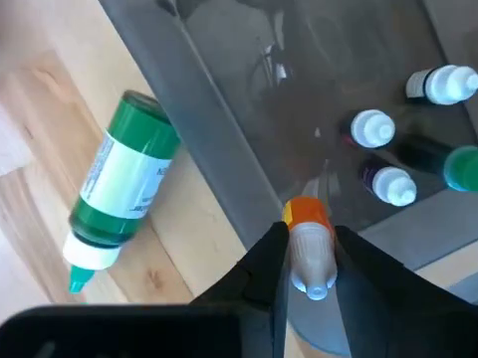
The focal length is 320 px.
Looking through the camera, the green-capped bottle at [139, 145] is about 0.161 m away.
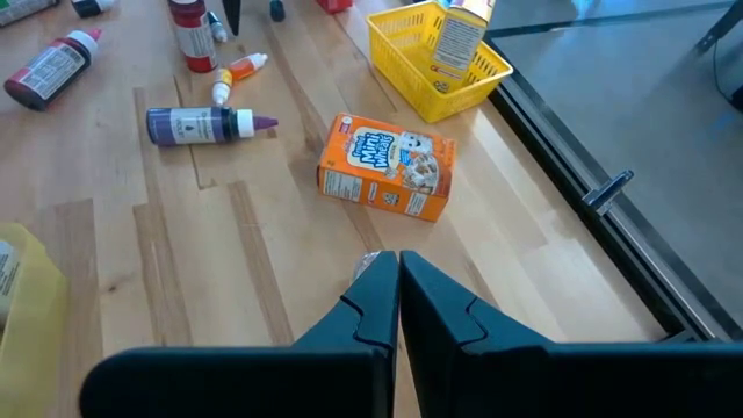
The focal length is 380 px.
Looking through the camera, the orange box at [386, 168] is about 0.345 m away.
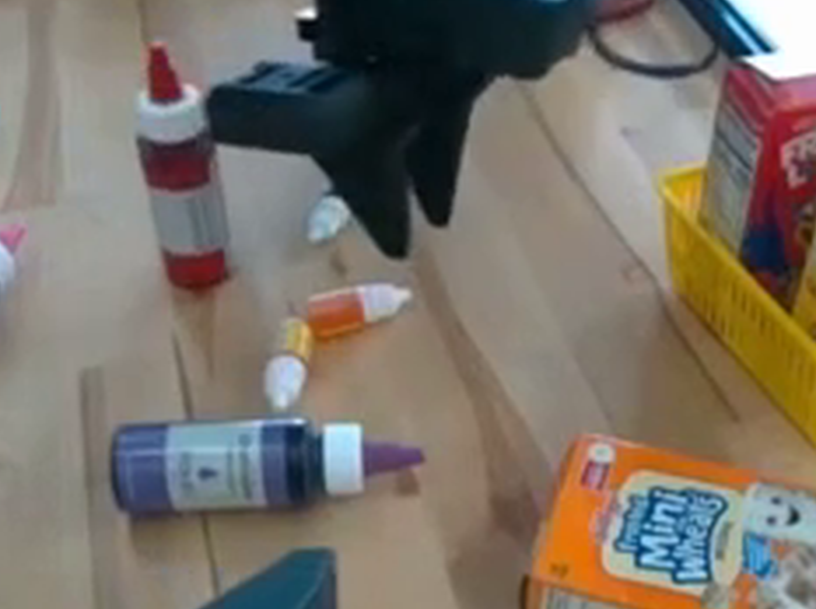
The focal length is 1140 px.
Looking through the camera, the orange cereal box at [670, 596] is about 0.385 m away.
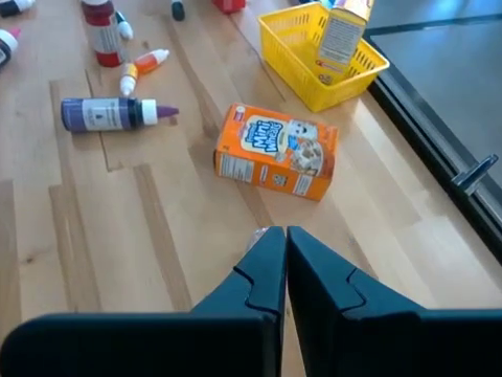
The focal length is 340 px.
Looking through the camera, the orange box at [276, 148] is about 0.350 m away.
